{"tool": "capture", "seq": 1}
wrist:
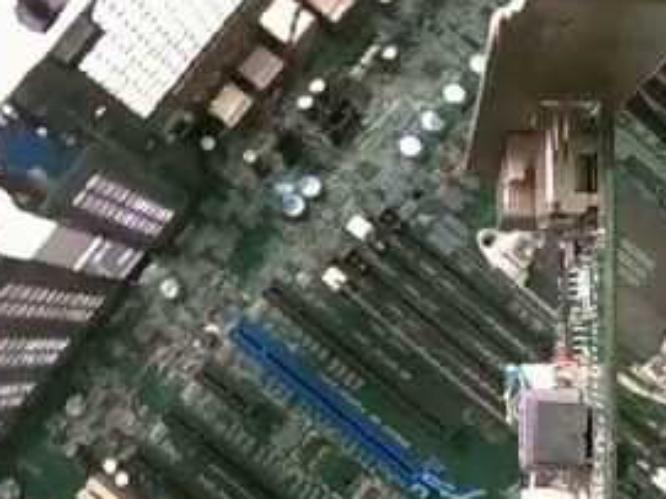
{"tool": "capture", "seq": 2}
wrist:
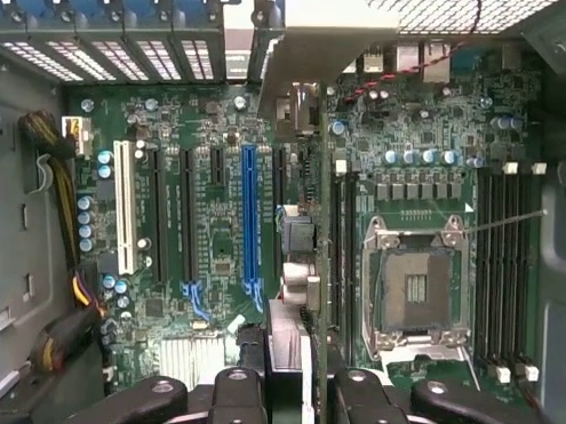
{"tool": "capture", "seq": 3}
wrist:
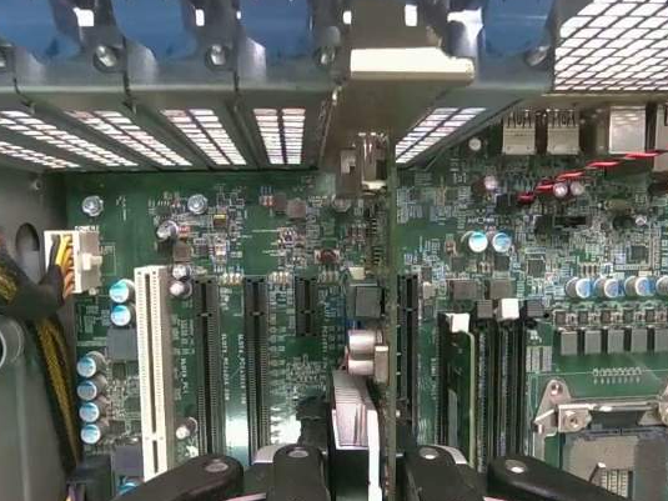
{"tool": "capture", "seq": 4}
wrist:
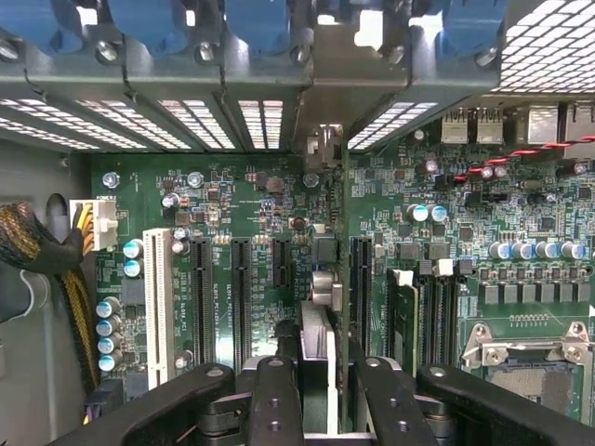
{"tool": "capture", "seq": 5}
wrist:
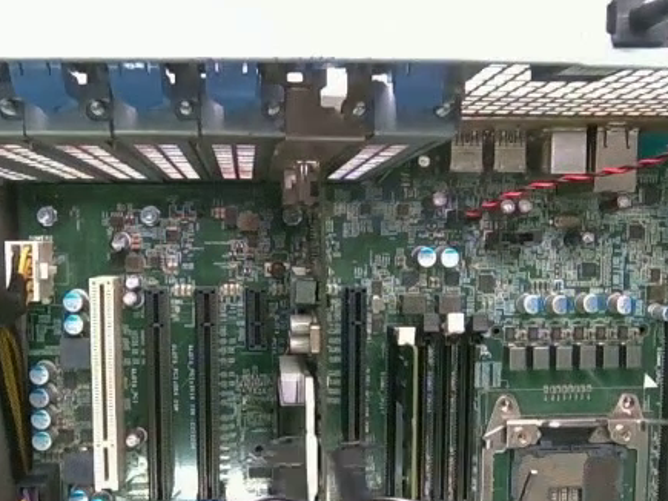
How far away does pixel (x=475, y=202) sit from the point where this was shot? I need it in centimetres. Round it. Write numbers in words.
Twenty-six centimetres
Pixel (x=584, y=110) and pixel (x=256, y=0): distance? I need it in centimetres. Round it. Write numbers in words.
Sixteen centimetres
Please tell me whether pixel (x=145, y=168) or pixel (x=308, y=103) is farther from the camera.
Pixel (x=145, y=168)
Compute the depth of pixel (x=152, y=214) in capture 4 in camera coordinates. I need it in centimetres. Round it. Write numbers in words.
Nineteen centimetres
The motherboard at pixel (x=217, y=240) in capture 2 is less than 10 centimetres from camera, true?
No
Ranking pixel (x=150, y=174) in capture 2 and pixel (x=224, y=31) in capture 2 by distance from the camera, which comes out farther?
Pixel (x=150, y=174) in capture 2
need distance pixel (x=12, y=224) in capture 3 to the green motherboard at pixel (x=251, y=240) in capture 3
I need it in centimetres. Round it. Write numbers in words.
Nine centimetres
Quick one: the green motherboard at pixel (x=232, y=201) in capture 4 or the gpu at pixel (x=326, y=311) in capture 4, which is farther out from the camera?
The green motherboard
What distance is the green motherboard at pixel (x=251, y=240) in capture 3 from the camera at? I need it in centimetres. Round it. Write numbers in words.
Twenty centimetres
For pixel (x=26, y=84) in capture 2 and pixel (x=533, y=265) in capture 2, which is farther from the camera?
Pixel (x=533, y=265) in capture 2
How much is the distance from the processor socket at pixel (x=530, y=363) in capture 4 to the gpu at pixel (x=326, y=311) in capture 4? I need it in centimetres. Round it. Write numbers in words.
Fourteen centimetres
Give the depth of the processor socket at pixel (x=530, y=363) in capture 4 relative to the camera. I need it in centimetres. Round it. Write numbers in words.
Twenty centimetres
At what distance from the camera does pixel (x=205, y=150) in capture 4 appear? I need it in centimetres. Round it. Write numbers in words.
Eighteen centimetres
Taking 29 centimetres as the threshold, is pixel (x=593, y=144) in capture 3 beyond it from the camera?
No
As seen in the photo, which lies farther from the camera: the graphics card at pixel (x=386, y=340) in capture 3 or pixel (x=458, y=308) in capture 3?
Pixel (x=458, y=308) in capture 3
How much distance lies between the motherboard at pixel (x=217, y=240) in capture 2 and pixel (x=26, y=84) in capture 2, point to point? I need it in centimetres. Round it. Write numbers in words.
Fifteen centimetres
